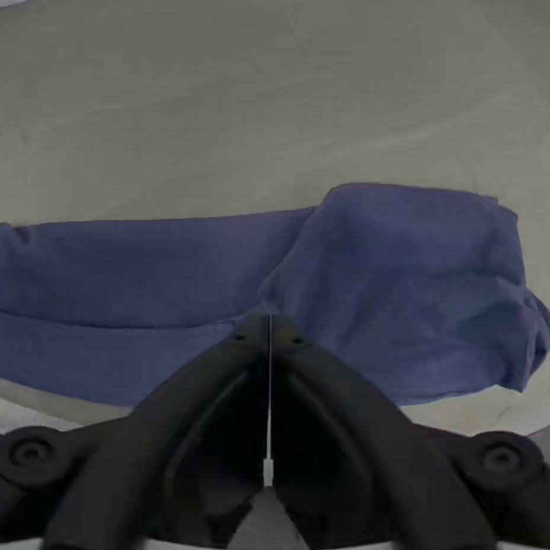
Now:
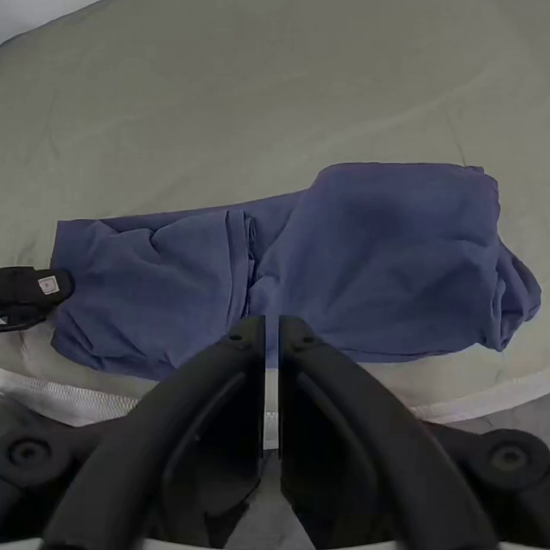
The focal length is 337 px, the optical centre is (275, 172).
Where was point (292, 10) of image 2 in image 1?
[295, 13]
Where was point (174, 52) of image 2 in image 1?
[165, 42]
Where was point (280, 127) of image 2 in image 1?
[281, 134]
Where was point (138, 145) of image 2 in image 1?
[119, 138]
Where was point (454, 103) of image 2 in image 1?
[464, 128]
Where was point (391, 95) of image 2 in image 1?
[401, 112]
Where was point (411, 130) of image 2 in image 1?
[423, 151]
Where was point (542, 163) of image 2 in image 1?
[549, 197]
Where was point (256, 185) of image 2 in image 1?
[254, 196]
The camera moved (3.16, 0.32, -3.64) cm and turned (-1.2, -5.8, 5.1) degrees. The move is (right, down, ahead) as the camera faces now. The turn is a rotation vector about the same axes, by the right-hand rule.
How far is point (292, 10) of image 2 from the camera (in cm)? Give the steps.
In image 1: (295, 13)
Lens distortion: too large to triangulate
Estimated depth ≈ 55.3 cm
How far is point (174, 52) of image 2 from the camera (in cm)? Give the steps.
In image 1: (165, 42)
Lens distortion: too large to triangulate
Estimated depth ≈ 55.0 cm
